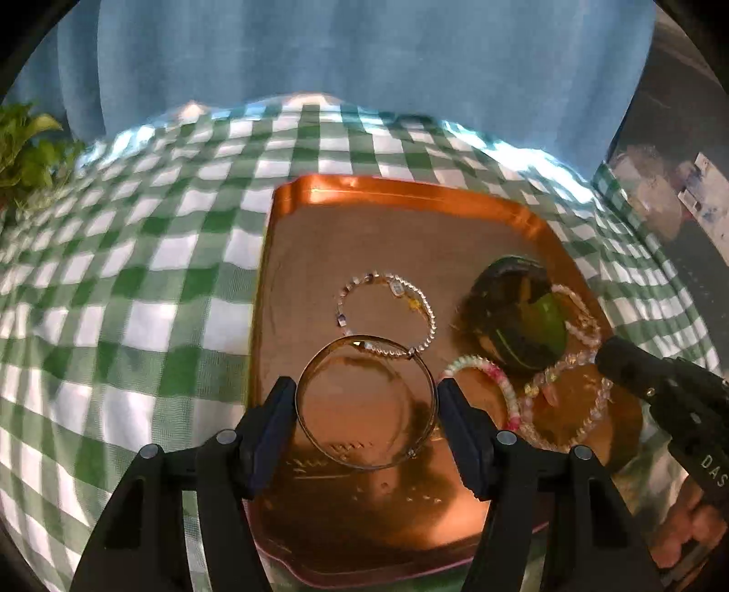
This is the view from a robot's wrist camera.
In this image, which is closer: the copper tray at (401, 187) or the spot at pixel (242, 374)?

the spot at pixel (242, 374)

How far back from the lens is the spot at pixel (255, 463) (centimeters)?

around 6.6 centimeters

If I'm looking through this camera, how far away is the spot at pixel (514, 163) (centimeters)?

around 35.4 centimeters

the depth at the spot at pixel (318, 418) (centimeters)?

around 12.2 centimeters

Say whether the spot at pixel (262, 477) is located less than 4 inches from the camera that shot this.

yes

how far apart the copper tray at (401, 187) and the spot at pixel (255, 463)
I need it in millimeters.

around 220 millimeters

